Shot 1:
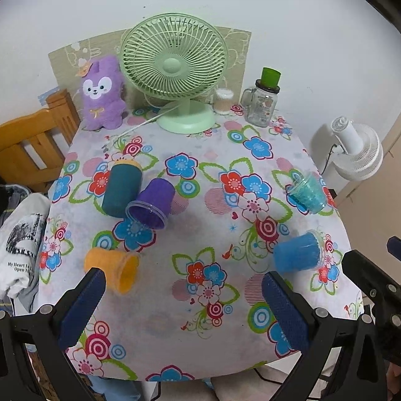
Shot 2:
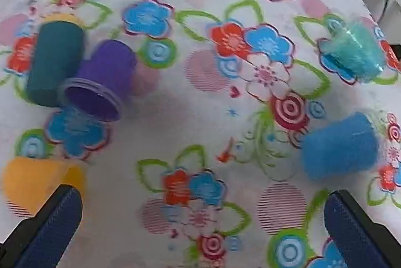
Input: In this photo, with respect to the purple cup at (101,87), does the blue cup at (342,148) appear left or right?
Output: Right
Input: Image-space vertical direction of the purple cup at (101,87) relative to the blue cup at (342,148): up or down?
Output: Up
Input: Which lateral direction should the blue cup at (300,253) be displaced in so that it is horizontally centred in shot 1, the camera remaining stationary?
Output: Left
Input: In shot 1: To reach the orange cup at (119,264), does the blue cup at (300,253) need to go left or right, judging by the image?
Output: Left
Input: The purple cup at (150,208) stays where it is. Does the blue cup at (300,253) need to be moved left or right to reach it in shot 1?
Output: Left
